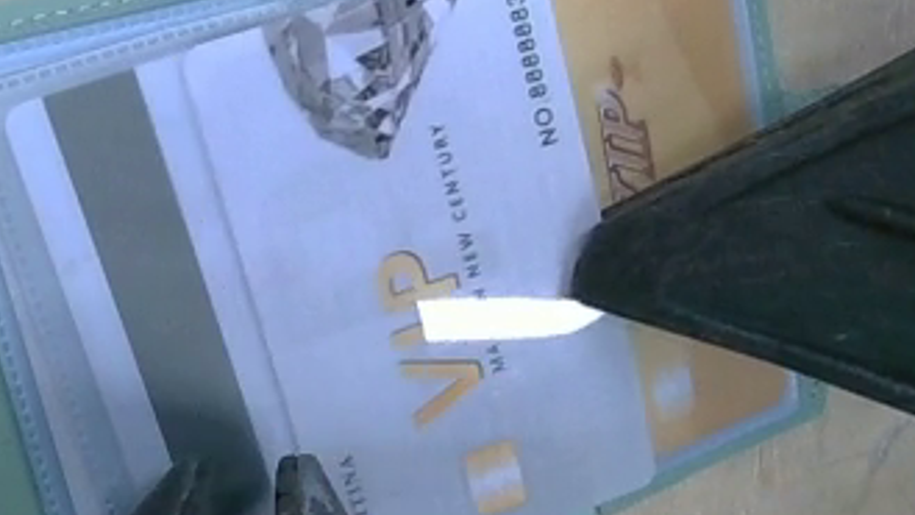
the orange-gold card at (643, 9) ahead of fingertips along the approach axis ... 7.6 centimetres
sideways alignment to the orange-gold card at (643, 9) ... Right by 6.6 centimetres
